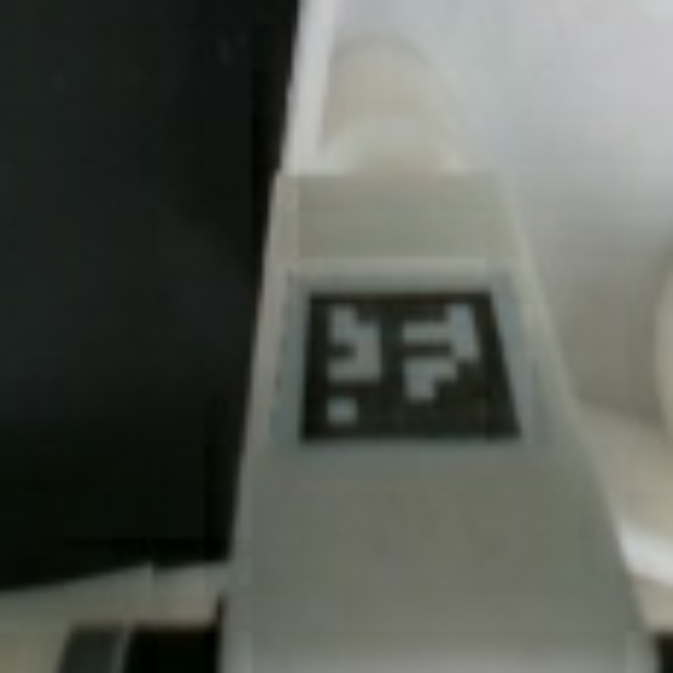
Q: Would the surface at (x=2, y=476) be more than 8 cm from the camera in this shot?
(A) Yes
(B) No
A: A
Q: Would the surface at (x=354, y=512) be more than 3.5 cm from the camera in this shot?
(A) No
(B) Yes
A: B
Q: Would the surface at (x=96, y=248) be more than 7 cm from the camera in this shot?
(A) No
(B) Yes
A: B
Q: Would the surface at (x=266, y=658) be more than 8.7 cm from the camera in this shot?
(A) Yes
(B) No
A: B
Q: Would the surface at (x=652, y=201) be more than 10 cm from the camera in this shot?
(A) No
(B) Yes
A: B
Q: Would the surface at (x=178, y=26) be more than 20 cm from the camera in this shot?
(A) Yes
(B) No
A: B
